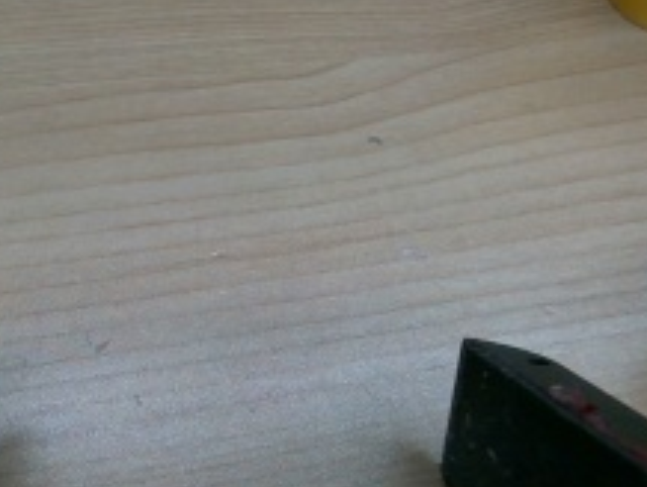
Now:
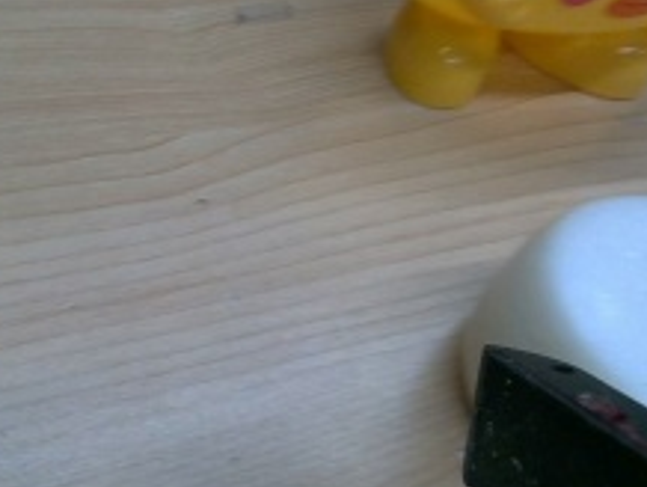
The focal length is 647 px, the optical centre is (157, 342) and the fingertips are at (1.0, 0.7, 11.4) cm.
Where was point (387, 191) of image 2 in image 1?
[609, 136]
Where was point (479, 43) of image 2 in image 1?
out of view
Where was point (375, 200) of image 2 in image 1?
[593, 147]
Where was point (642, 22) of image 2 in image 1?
out of view
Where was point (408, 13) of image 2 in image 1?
out of view
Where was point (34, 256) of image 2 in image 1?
[175, 194]
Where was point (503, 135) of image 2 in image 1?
out of view
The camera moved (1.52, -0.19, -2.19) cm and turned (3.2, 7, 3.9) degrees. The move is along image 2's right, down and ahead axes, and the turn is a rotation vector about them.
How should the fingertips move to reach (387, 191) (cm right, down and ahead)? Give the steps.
In image 1: (609, 136)
Lens distortion: small
Corrected for the turn = (609, 136) rotated by (-3.2, -7, -3.9) degrees = (482, 163)
Parallax in x = 482 − 387 = 95 px
Pixels from centre = 482 − 157 = 325 px
Depth = (focal length × move right − pixels from centre × move ahead) ÷ parallax = (647 × 1.52 − 325 × (-2.19)) ÷ 95 = (983.44 − (-711.75)) ÷ 95 = 1695.19 ÷ 95 = 17.8 cm
Right of the camera = (x − centre x) × depth ÷ focal length = (387 − 157) × 17.8 ÷ 647 = 6.3 cm
Down from the camera = (y − centre y) × depth ÷ focal length = (191 − 342) × 17.8 ÷ 647 = -4.2 cm
Offset = (right, down, depth) − fingertips = (6.3, -4.2, 17.8) − (1.0, 0.7, 11.4) = (5.3, -4.9, 6.4) cm
Would the fingertips close on that exact spot? no
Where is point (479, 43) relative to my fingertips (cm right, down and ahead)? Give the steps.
In image 1: out of view, so can't triangulate
Estimated depth ≈ 18.5 cm
Right of the camera ≈ 9.3 cm
Down from the camera ≈ -8.7 cm
Offset = (right, down, depth) − fingertips = (9.3, -8.7, 18.5) − (1.0, 0.7, 11.4) = (8.3, -9.4, 7.1) cm
Would the fingertips close on that exact spot? no
